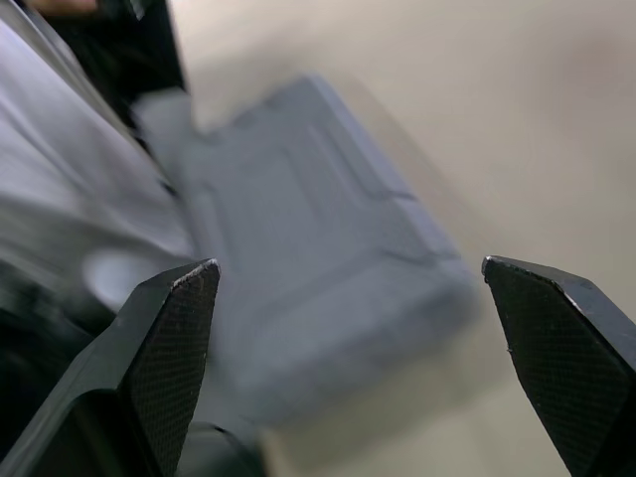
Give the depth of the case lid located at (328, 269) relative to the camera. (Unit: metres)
0.176 m.
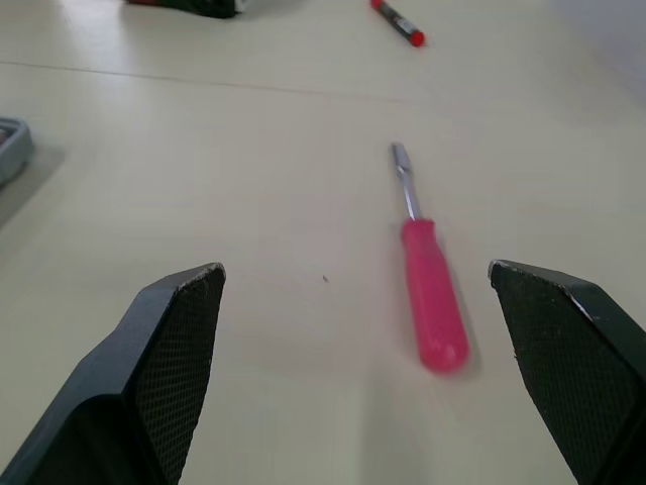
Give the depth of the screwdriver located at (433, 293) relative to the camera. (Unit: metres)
0.180 m.
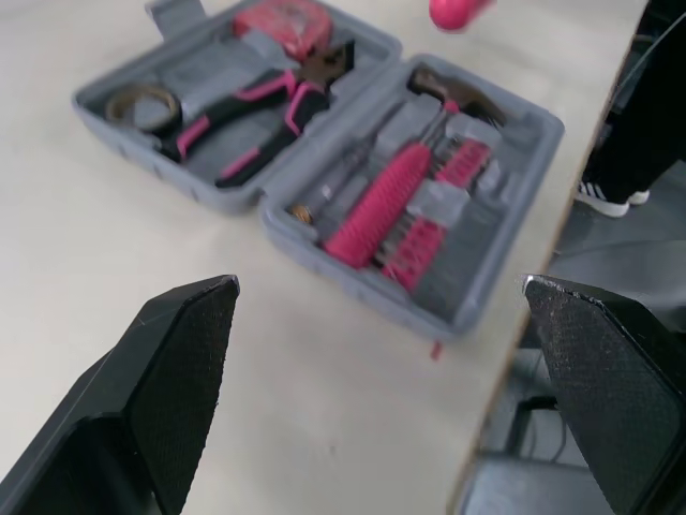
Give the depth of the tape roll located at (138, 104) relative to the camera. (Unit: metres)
0.246 m.
